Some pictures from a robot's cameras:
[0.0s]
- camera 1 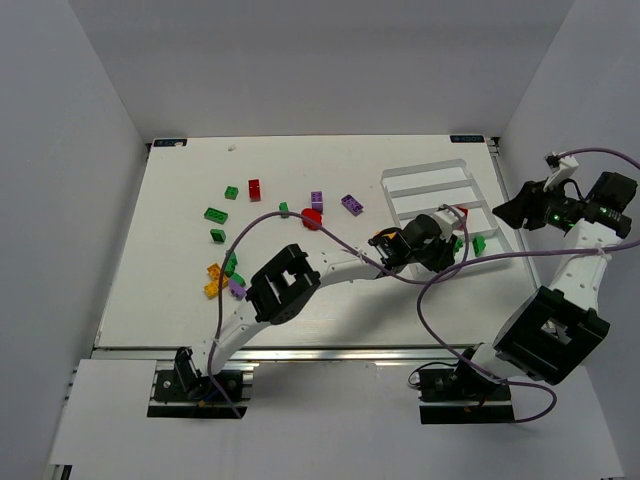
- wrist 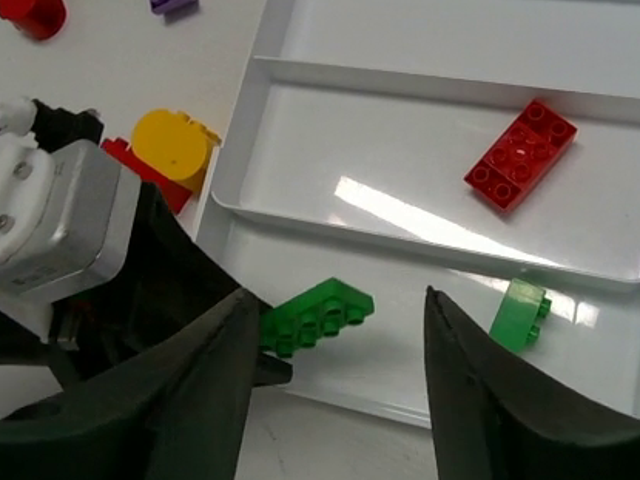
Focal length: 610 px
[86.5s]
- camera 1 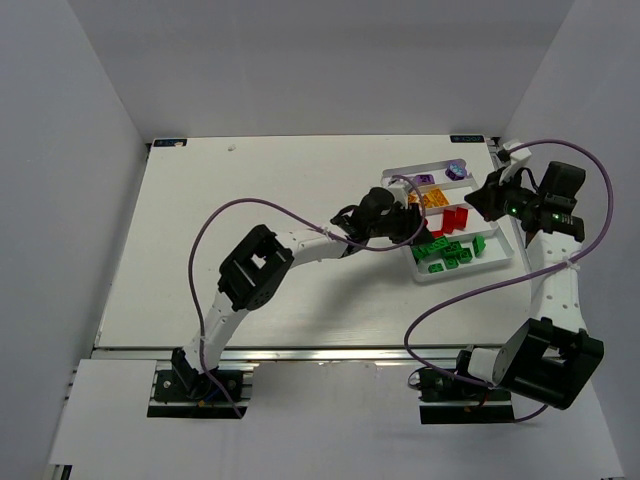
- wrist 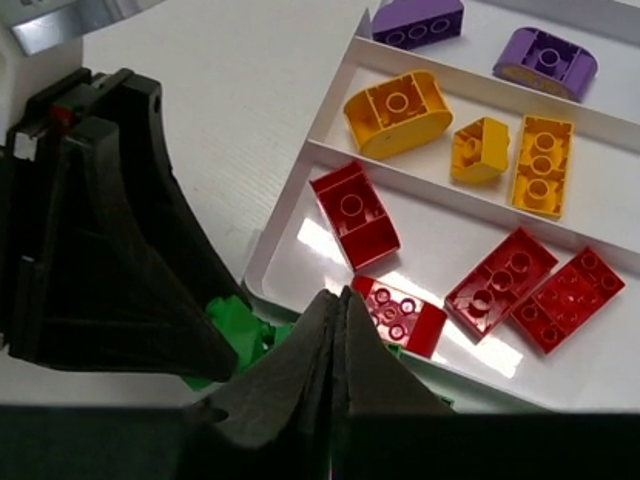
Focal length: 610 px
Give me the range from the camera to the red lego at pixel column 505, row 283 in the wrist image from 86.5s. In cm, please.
36.0cm.
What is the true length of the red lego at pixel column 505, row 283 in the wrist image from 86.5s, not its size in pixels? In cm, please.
6.7cm.
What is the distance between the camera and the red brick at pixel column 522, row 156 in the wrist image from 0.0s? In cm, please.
34.9cm.
